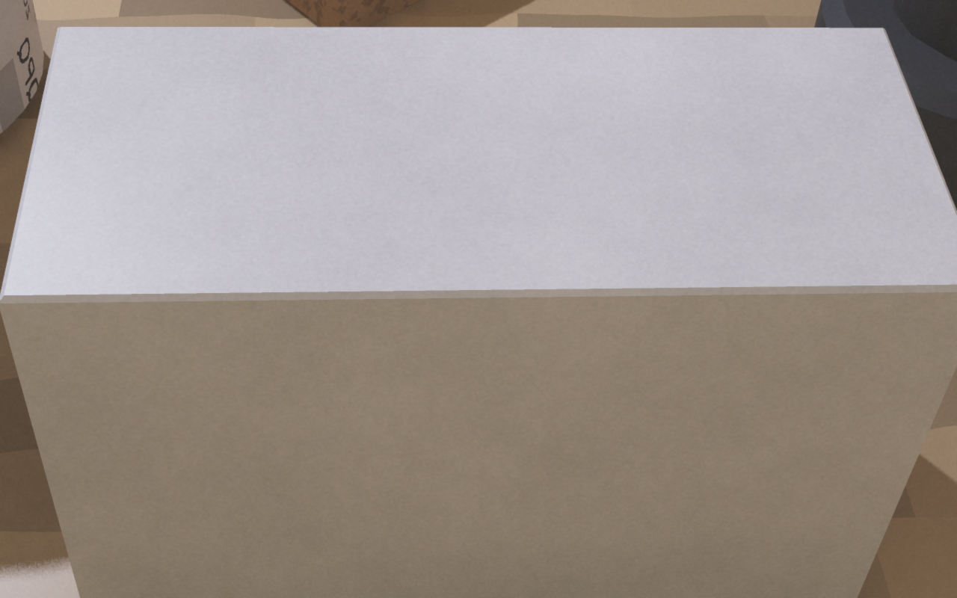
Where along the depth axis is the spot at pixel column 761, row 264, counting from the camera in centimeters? 22.2 cm
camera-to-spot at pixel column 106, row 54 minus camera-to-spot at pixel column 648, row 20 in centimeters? -16.0 cm
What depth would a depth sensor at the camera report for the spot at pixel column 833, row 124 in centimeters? 24.5 cm
